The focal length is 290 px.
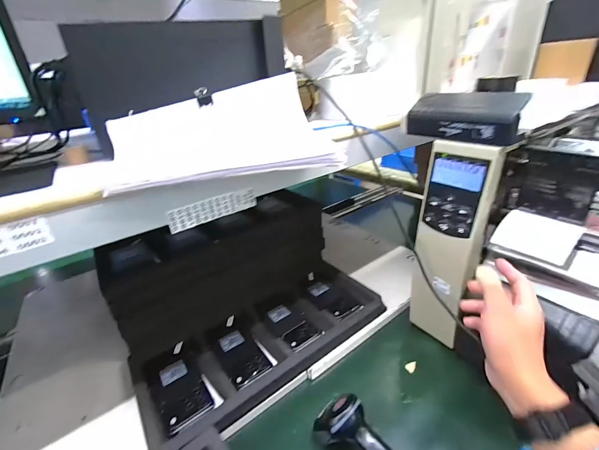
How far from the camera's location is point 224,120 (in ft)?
1.481

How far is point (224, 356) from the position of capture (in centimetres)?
55.0

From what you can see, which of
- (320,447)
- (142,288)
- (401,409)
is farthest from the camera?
(142,288)

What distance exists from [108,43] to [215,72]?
0.613ft

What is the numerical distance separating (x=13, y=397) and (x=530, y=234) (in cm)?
102.5

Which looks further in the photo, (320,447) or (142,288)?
(142,288)

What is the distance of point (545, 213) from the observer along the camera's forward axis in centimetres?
44.3

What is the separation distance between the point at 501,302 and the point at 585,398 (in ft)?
0.335

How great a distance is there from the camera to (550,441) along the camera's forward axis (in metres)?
0.290

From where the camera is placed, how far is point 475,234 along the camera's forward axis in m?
0.451

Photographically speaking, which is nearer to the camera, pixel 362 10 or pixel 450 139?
pixel 450 139

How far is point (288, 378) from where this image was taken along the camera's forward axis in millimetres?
503

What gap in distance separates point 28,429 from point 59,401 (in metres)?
0.051

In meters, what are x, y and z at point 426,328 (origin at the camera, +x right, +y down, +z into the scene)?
(0.249, 0.203, 0.594)

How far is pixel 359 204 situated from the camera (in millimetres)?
1231

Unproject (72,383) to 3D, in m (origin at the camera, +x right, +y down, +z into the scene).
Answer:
(-0.433, 0.299, 0.549)

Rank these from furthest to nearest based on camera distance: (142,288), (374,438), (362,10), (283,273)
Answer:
(362,10) > (283,273) > (142,288) > (374,438)

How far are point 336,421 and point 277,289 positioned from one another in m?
0.304

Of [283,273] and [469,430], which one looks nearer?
[469,430]

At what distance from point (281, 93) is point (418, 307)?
47.8cm

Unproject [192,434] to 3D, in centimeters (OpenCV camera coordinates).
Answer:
(-15.2, 29.5, 41.8)

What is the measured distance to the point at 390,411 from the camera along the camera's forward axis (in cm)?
49.7

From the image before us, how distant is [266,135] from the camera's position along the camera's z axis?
0.477m
